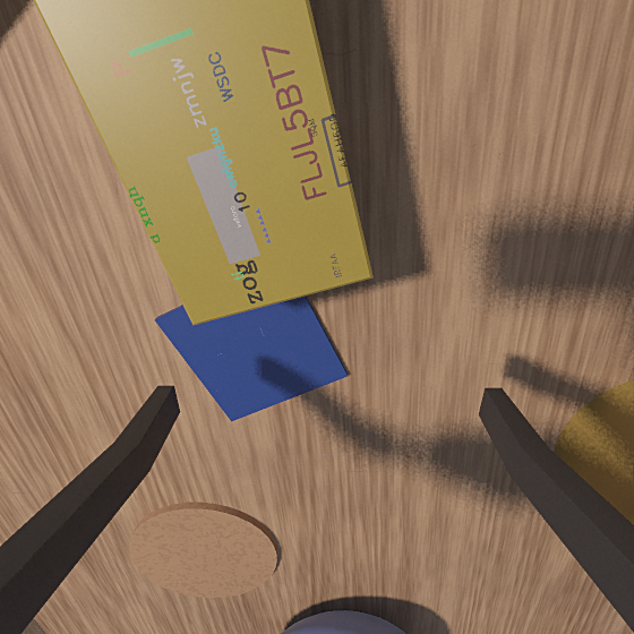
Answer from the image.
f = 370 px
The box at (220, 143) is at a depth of 9cm.
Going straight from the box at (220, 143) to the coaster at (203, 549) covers 23cm.
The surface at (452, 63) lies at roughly 12cm from the camera.
